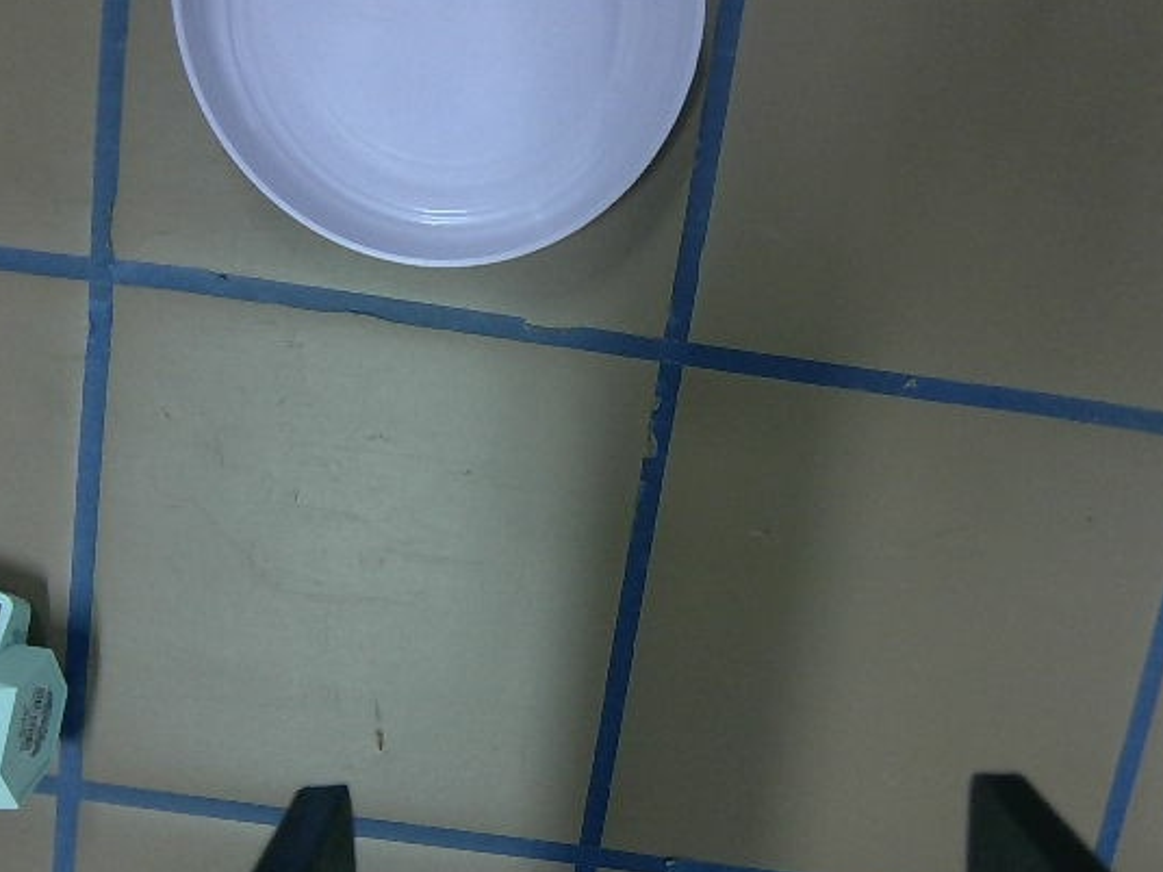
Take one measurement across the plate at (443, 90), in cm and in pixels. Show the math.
Real span ≈ 18.8 cm
Edge pixels: (196, 92), (686, 92)
Apparent span = 686 - 196 = 490 px
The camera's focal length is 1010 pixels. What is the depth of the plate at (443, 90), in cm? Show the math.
Depth = focal length * real span / apparent span = 1010 * 18.8 / 490 = 38.8 cm
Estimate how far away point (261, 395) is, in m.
0.431
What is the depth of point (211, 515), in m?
0.441
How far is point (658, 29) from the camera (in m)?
0.391
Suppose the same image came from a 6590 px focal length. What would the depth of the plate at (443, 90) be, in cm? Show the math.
Depth = focal length * real span / apparent span = 6590 * 18.8 / 490 = 252.8 cm
